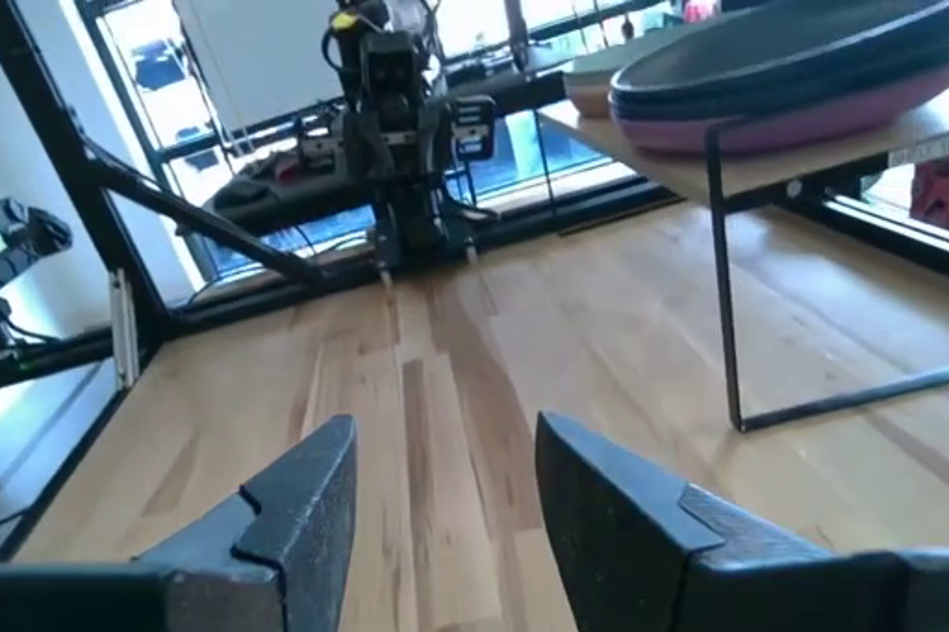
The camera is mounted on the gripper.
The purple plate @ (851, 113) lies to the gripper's right.
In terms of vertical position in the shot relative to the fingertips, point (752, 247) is further up.
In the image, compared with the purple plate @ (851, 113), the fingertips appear lower.
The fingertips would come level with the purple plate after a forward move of 217 millimetres.
